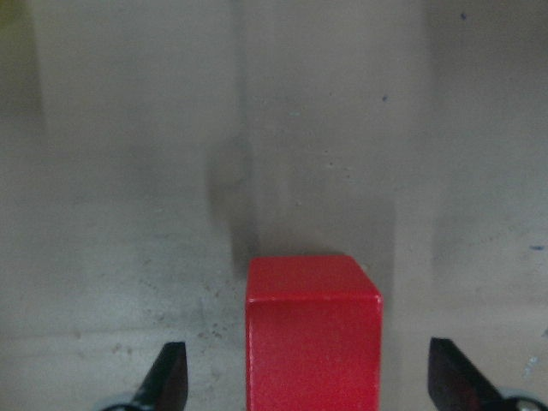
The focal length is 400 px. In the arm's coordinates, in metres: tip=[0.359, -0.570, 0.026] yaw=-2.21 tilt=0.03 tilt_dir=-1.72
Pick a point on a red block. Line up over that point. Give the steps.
Red block: at (314, 307)
Going straight down, the gripper lands at: (305, 348)
Gap right in the picture: about 0.002 m
Gap up in the picture: about 0.024 m
Picture right, in the arm's axes = (cos(yaw), sin(yaw)) = (cos(-2.21), sin(-2.21)) = (-0.597, -0.803)
Picture up, in the arm's axes = (-sin(yaw), cos(yaw)) = (0.803, -0.597)
Move = gap right * picture right + gap up * picture up = 0.002 * (-0.597, -0.803) + 0.024 * (0.803, -0.597) = (0.018, -0.016) m
New position = tip + move = (0.359, -0.570) + (0.018, -0.016) = (0.377, -0.586) m
Distance to move = sqrt(0.018^2 + (-0.016)^2) = 0.024 m
Already lined up (within 0.02 m)? 0.024 >= 0.02, so no
